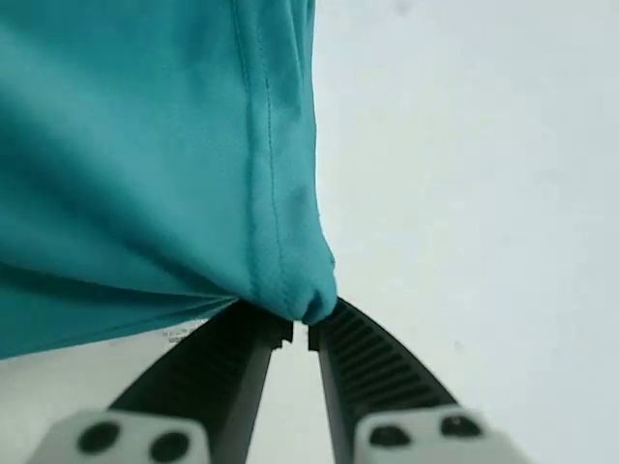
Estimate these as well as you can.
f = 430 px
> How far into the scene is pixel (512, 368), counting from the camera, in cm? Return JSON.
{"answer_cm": 23.4}
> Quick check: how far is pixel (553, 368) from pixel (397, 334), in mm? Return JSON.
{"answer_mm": 95}
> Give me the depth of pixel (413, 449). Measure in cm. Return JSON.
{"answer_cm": 7.1}
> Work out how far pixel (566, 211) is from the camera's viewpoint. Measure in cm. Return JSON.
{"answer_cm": 24.0}
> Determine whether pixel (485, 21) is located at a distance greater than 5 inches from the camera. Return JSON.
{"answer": true}
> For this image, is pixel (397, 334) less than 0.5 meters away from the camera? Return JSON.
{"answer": true}
